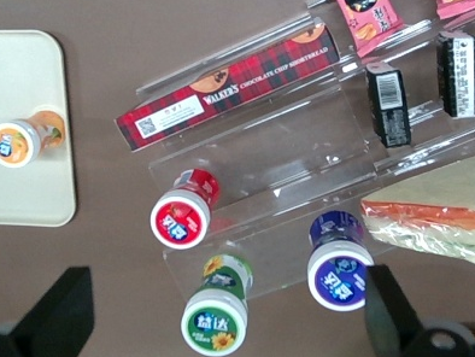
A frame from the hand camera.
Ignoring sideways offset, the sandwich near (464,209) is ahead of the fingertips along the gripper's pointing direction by 19.0cm.
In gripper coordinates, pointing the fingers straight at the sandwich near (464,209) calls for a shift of 16.1cm right and 4.5cm down.
